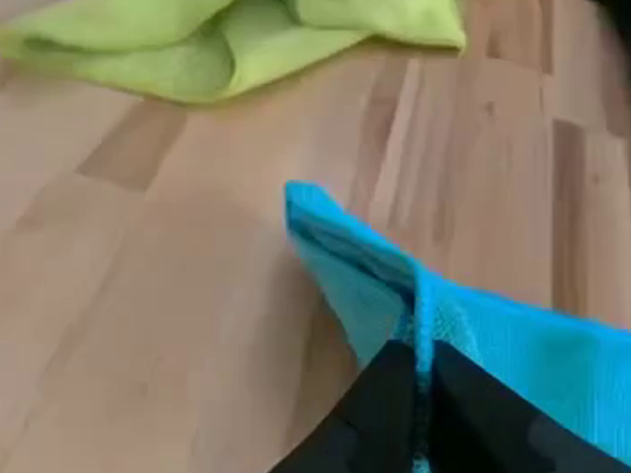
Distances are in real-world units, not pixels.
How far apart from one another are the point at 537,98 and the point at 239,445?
257 millimetres

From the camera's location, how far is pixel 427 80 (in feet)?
1.072

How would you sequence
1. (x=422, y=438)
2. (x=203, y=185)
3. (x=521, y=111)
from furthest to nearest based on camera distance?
(x=521, y=111)
(x=203, y=185)
(x=422, y=438)

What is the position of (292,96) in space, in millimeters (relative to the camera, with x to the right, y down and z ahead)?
(-11, -71, 302)

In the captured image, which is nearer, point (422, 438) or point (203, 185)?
point (422, 438)

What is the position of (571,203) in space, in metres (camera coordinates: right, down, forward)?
(0.130, -0.017, 0.284)

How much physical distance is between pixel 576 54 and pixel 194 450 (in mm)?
332

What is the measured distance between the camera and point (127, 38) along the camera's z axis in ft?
0.970

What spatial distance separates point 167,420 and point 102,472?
25 mm

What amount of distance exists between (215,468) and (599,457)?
0.152 m

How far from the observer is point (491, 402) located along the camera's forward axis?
7.5cm

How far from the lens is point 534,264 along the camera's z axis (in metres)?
0.257

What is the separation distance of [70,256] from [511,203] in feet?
0.647

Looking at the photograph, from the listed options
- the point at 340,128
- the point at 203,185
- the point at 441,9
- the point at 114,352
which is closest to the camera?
the point at 114,352

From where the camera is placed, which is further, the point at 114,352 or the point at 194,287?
the point at 194,287

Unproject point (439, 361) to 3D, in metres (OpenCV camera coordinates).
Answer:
(0.020, 0.020, 0.092)

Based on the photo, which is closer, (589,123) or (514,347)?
(514,347)

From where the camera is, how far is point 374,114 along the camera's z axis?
0.303 m

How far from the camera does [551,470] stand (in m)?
0.057

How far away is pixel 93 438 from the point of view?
0.621 feet

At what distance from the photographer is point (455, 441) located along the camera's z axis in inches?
2.95

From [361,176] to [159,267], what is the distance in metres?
0.102

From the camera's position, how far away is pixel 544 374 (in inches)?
8.46
